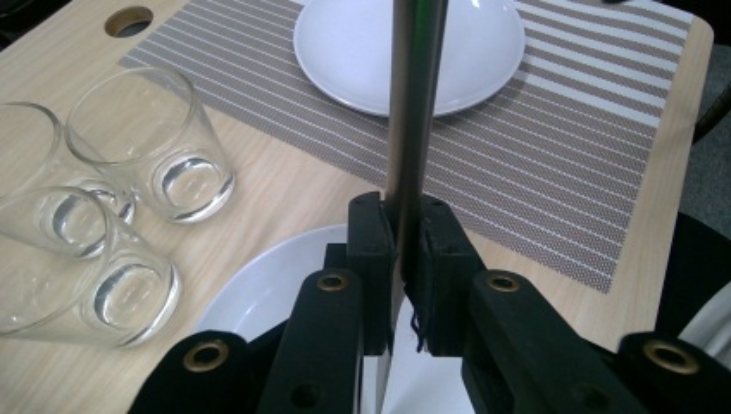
Operator: How much is the distance from pixel 130,169 to pixel 126,397 (cm)? Reply in plain English.
Robot: The actual distance between pixel 130,169 and pixel 126,397 is close to 14 cm.
Operator: How much is the distance from pixel 511,266 to pixel 81,54 (cm)? Reply in plain English.
Robot: The actual distance between pixel 511,266 and pixel 81,54 is close to 43 cm.
Operator: How much is the distance from pixel 93,318 to pixel 535,278 (cm)? Reply in plain English.
Robot: The actual distance between pixel 93,318 and pixel 535,278 is close to 25 cm.
